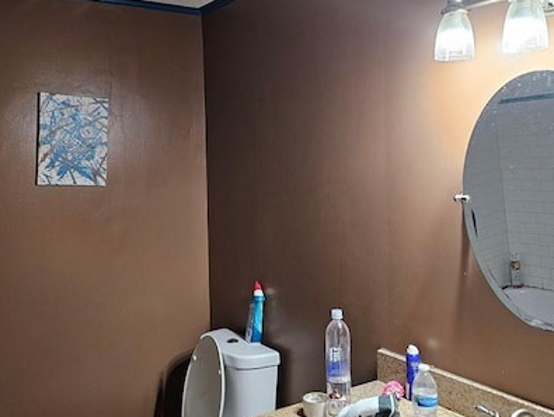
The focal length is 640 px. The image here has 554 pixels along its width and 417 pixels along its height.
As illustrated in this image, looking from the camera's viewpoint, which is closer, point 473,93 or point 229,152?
point 473,93

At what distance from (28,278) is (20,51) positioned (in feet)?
3.08

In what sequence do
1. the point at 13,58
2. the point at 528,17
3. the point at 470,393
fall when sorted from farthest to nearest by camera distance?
the point at 13,58
the point at 470,393
the point at 528,17

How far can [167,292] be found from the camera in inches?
117

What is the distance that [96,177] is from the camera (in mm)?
2789

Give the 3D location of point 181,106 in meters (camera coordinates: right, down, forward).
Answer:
(-0.45, -0.48, 3.00)

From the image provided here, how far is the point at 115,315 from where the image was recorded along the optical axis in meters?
2.86

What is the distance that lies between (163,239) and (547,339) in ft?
5.97

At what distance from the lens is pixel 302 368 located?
8.17 feet

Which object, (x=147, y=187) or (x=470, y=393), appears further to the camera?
(x=147, y=187)

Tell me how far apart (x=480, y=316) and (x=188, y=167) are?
1662 mm

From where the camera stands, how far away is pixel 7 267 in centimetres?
262

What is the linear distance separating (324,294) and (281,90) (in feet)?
2.66

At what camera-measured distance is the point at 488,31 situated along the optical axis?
170 centimetres

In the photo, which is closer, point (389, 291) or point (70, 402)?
point (389, 291)

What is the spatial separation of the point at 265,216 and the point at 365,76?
787mm

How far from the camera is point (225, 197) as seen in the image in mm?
2929

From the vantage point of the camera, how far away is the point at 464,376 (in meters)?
1.83

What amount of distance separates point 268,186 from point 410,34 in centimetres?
92

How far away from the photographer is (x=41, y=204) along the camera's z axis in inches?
106

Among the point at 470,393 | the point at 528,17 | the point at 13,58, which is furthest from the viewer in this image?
the point at 13,58

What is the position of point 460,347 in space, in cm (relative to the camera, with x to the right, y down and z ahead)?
(52, 39, 184)

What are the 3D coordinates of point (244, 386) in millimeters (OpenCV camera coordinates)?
(-123, 674, 2462)
